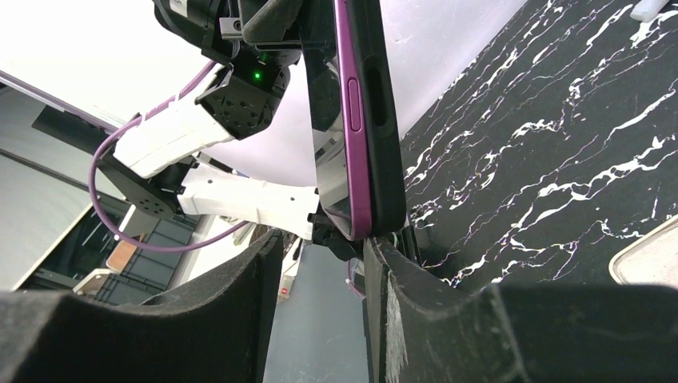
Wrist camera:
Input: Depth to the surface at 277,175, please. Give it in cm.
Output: approximately 81.7 centimetres
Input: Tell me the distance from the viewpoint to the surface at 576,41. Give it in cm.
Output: approximately 42.6 centimetres
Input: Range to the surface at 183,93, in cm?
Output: approximately 36.2 centimetres
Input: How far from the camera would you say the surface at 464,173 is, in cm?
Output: approximately 49.0 centimetres
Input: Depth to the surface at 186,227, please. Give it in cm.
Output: approximately 257.8 centimetres
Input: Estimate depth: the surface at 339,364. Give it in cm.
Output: approximately 53.1 centimetres
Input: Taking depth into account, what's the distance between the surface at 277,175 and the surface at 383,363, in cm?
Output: approximately 75.4 centimetres
